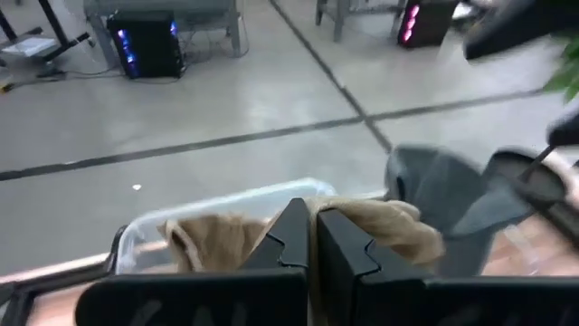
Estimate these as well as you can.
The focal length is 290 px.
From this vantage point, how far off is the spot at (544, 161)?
0.50 metres
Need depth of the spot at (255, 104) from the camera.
2.26 metres
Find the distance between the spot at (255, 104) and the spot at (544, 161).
1.96 metres
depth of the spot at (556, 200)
0.47 metres
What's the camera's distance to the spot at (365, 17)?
3.60 metres
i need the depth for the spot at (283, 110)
2.21 metres
